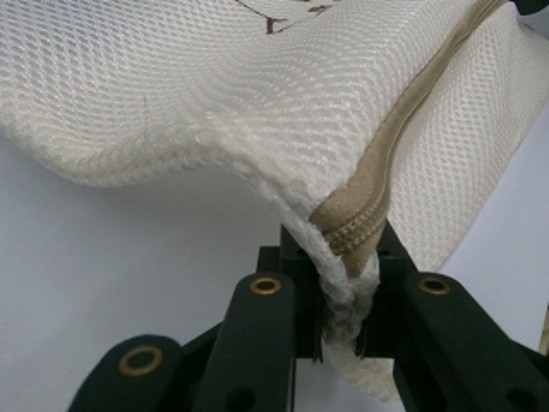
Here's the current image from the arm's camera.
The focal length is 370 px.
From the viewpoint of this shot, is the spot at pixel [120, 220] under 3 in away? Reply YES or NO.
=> NO
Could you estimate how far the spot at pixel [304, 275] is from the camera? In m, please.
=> 0.080 m
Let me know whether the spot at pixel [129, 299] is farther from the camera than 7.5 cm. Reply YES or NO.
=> YES
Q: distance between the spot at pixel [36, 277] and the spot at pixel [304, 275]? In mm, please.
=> 113 mm
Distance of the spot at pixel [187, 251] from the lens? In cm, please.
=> 15.5 cm
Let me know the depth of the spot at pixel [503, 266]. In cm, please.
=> 17.8 cm
